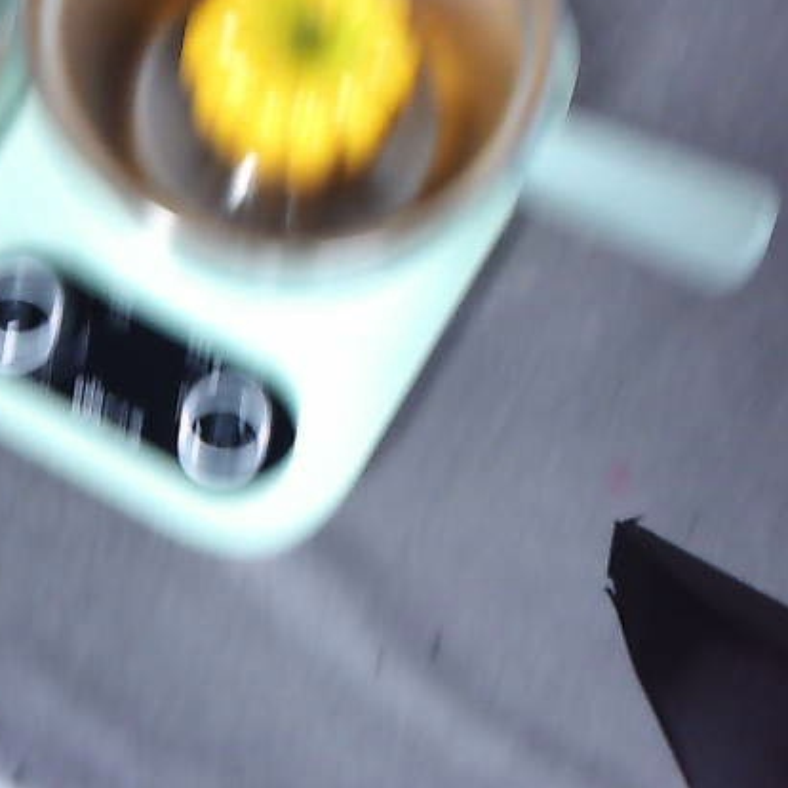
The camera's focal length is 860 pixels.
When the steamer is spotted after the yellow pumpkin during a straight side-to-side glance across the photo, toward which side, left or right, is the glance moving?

Right.

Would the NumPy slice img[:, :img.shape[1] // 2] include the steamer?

No.

